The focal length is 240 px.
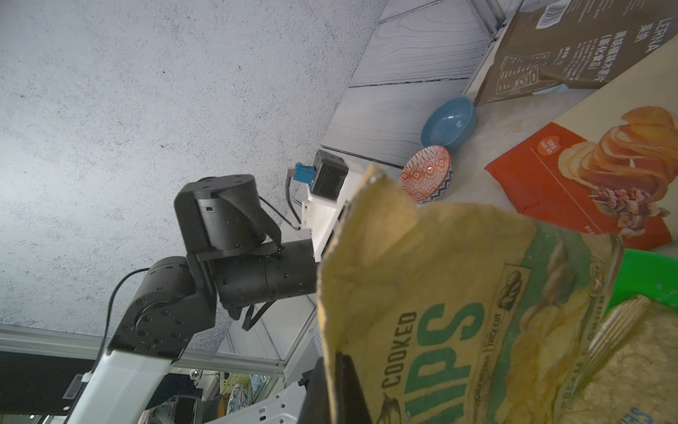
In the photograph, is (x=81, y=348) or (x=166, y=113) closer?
(x=166, y=113)

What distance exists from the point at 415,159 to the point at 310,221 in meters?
0.346

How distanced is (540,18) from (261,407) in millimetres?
743

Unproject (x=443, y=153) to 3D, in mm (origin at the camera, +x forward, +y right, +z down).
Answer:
(436, 201, -124)

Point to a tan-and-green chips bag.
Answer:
[440,312]

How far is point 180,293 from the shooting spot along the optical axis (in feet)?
0.693

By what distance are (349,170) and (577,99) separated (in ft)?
1.258

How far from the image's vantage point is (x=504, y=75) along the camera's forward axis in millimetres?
415

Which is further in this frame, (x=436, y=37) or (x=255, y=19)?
(x=436, y=37)

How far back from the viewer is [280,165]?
52.3 cm

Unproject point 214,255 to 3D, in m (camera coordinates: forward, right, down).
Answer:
(0.214, -0.108, 0.025)

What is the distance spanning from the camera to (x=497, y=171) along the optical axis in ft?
1.237

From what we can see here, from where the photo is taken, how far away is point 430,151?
0.466 m

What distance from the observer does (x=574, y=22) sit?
361 millimetres

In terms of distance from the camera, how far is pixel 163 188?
467 millimetres

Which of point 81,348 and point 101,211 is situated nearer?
point 101,211

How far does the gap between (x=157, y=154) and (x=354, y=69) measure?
42.1cm

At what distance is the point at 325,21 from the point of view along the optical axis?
459 millimetres
